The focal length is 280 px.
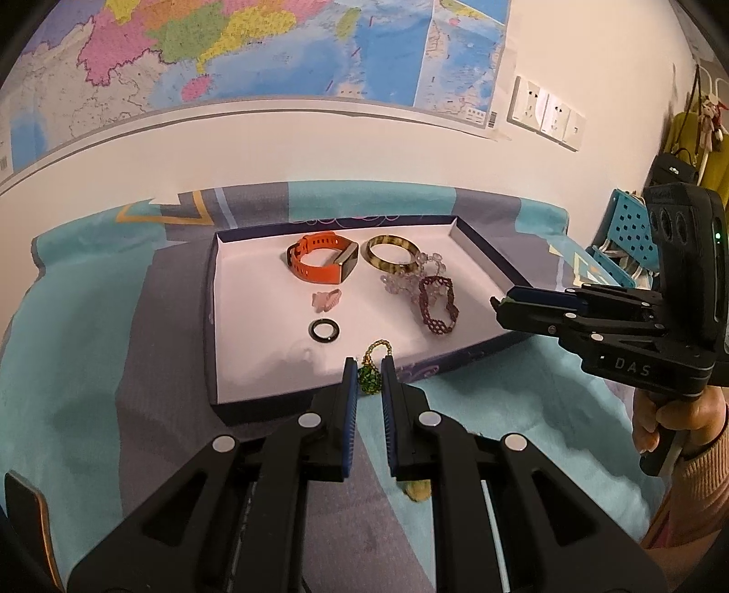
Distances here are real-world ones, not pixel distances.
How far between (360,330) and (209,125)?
11.37 inches

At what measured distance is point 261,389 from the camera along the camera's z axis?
0.170 metres

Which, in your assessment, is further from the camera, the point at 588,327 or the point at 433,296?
the point at 433,296

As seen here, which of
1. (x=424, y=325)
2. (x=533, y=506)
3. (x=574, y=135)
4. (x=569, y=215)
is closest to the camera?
(x=533, y=506)

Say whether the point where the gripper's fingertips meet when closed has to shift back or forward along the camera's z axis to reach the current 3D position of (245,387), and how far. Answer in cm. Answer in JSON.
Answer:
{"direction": "forward", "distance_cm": 3.8}

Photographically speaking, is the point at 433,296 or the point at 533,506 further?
the point at 433,296

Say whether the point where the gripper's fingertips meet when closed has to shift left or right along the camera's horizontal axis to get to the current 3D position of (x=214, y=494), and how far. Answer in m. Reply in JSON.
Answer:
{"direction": "left", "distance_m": 0.033}

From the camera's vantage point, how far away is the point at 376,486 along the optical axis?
0.136 metres

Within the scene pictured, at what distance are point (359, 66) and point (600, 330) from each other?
0.353 meters

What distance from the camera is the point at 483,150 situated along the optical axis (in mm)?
387

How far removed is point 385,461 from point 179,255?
27.8cm

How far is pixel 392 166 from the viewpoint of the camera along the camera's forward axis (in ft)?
1.195

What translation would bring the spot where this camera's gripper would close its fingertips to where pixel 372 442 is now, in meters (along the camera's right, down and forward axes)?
(0.004, 0.058, 0.028)

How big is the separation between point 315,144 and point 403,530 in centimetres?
38.4

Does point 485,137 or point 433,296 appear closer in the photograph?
point 433,296

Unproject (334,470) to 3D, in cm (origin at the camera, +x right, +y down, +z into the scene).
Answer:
(-0.8, 4.5, 6.1)

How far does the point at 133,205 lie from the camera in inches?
9.85

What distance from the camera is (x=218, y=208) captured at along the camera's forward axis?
0.297 meters

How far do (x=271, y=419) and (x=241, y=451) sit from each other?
0.106 meters

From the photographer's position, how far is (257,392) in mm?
168

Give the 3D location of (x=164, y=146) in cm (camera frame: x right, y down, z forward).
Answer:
(-24.3, -17.8, 23.5)

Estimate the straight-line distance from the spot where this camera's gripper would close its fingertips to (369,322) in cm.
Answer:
10.1

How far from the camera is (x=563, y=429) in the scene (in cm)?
17.0

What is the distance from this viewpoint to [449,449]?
6.0 centimetres

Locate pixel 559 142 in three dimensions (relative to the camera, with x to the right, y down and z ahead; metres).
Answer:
(0.394, -0.310, 0.408)

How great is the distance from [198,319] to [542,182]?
629 mm

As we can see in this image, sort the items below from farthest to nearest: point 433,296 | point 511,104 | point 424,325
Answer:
1. point 511,104
2. point 433,296
3. point 424,325
